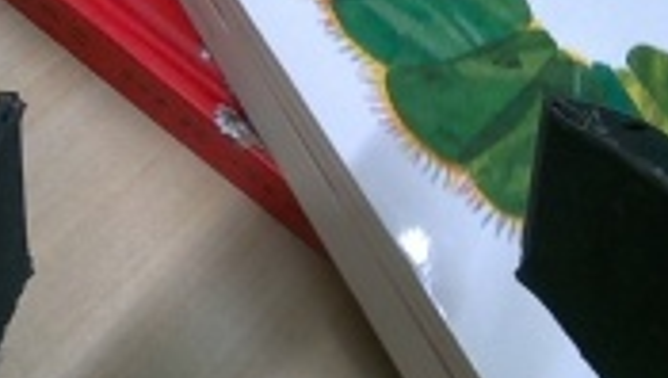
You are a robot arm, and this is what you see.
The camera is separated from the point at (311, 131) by 0.128 m.
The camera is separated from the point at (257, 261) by 0.140 m.
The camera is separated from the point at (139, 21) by 0.133 m.
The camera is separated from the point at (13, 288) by 0.088 m.
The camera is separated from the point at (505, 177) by 0.142 m.
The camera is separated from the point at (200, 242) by 0.136 m.
